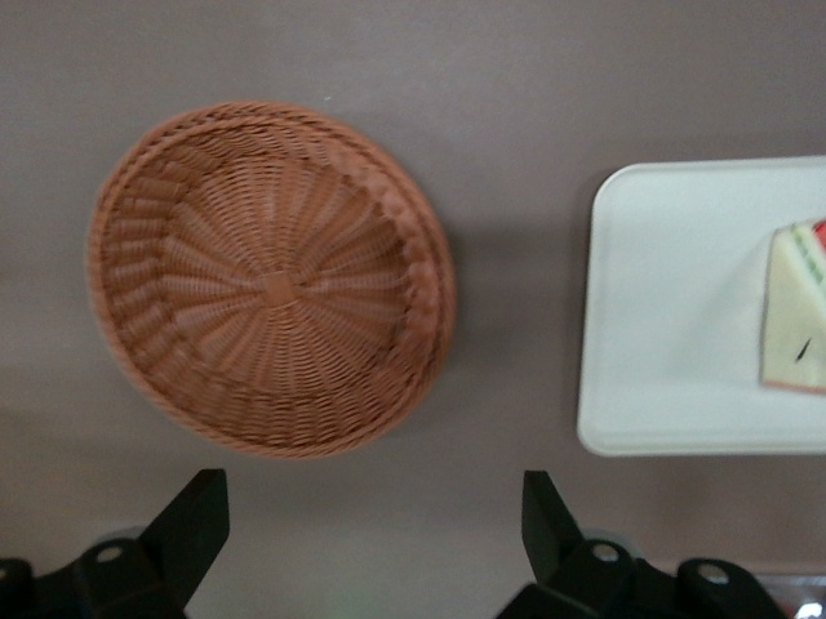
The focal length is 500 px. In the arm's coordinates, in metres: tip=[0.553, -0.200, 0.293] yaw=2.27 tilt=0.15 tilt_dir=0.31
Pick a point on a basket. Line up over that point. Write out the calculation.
Basket: pixel (272, 276)
Going straight down, the gripper lands at: (417, 286)
Error right in the image ~ -0.125 m
Error up in the image ~ 0.004 m
Image right, in the arm's axes = (cos(yaw), sin(yaw)) = (cos(2.27), sin(2.27)) = (-0.644, 0.765)
Image up, in the arm's axes = (-sin(yaw), cos(yaw)) = (-0.765, -0.644)
Move = error right * image right + error up * image up = -0.125 * (-0.644, 0.765) + 0.004 * (-0.765, -0.644) = (0.077, -0.098) m
New position = tip + move = (0.553, -0.200) + (0.077, -0.098) = (0.630, -0.298) m
Length of the move = sqrt(0.077**2 + (-0.098)**2) = 0.125 m
Lined up to begin with (within 0.02 m)? 0.125 >= 0.02, so no
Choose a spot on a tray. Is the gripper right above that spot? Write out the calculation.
Tray: pixel (671, 324)
Going straight down, the gripper lands at: (417, 286)
Error right in the image ~ 0.224 m
Error up in the image ~ -0.040 m
Image right, in the arm's axes = (cos(yaw), sin(yaw)) = (cos(2.27), sin(2.27)) = (-0.644, 0.765)
Image up, in the arm's axes = (-sin(yaw), cos(yaw)) = (-0.765, -0.644)
Move = error right * image right + error up * image up = 0.224 * (-0.644, 0.765) + (-0.040) * (-0.765, -0.644) = (-0.114, 0.197) m
New position = tip + move = (0.553, -0.200) + (-0.114, 0.197) = (0.439, -0.003) m
Length of the move = sqrt((-0.114)**2 + 0.197**2) = 0.228 m
Lined up (within 0.02 m)? 0.228 >= 0.02, so no
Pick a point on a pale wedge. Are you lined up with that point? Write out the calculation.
Pale wedge: pixel (794, 311)
Going straight down, the gripper lands at: (417, 286)
Error right in the image ~ 0.325 m
Error up in the image ~ -0.028 m
Image right, in the arm's axes = (cos(yaw), sin(yaw)) = (cos(2.27), sin(2.27)) = (-0.644, 0.765)
Image up, in the arm's axes = (-sin(yaw), cos(yaw)) = (-0.765, -0.644)
Move = error right * image right + error up * image up = 0.325 * (-0.644, 0.765) + (-0.028) * (-0.765, -0.644) = (-0.188, 0.267) m
New position = tip + move = (0.553, -0.200) + (-0.188, 0.267) = (0.365, 0.067) m
Length of the move = sqrt((-0.188)**2 + 0.267**2) = 0.327 m
Lined up (within 0.02 m)? 0.327 >= 0.02, so no
